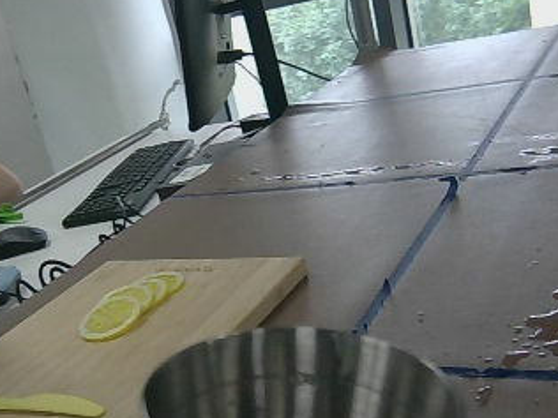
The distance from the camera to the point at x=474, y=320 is 61.0 centimetres.
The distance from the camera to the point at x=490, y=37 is 162.0 centimetres.
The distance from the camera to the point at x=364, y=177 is 99.3 centimetres.
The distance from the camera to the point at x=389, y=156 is 104.8 centimetres.
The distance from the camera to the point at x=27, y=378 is 64.2 centimetres.
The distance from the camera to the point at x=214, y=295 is 71.3 centimetres.
